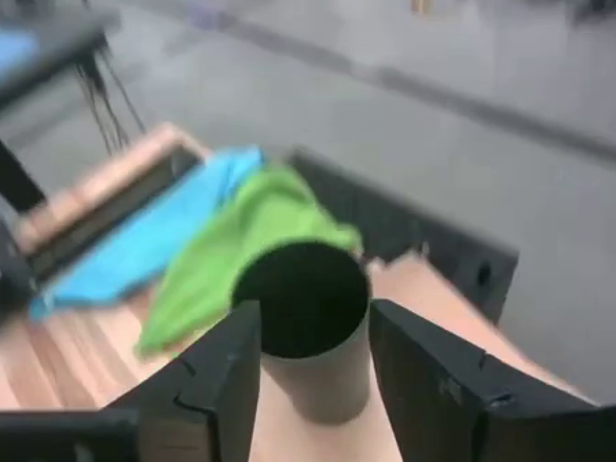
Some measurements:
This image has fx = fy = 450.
depth at the point at (459,129) ... 2.03 meters
point-to-point distance the point at (33,378)–the point at (46,106) ... 3.02 meters
farther from viewpoint the point at (601,40) vs the point at (33,378) ... the point at (601,40)
the point at (18,304) z distance from camera ... 0.63 meters
